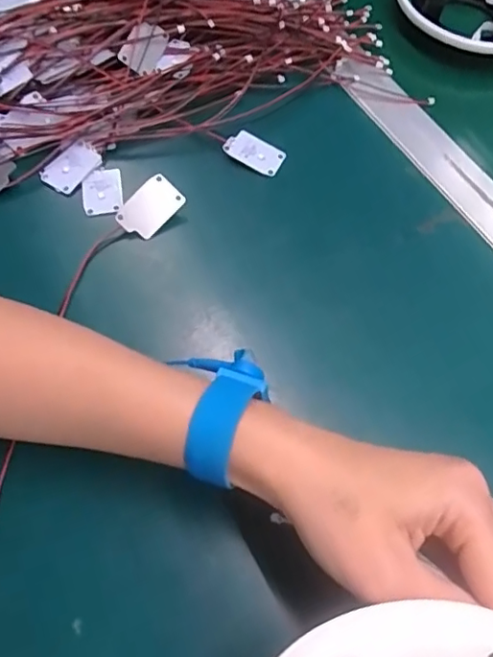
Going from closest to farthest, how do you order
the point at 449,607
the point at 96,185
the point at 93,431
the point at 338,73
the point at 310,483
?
the point at 449,607, the point at 310,483, the point at 93,431, the point at 96,185, the point at 338,73

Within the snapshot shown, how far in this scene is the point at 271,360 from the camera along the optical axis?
1.122 feet

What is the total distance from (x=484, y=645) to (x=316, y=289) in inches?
8.32

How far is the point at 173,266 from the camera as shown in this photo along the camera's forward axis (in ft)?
1.122

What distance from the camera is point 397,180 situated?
1.233ft

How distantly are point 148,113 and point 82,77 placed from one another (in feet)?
0.178

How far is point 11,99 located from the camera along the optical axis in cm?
36.7

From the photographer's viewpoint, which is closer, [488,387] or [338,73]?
[488,387]

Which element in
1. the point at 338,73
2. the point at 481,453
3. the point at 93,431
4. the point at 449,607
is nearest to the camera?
the point at 449,607

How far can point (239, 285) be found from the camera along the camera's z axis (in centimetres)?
34.3

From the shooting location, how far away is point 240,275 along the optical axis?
1.136 ft

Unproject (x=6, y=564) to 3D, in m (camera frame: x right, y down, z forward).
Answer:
(-0.107, 0.105, 0.258)

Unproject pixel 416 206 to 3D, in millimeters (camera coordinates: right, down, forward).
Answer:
(115, -82, 366)

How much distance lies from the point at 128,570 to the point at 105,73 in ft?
1.056

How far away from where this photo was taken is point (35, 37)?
385mm

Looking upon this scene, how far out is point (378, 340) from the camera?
34.7 cm

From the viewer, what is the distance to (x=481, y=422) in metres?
0.331

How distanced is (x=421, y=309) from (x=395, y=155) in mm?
119

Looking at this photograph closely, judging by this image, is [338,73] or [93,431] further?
[338,73]

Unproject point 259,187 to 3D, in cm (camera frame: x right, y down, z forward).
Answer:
(0.9, -9.5, 36.8)

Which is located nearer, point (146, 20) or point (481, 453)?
point (481, 453)

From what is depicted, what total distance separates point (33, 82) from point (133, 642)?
34.2cm

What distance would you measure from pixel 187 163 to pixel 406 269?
6.48 inches
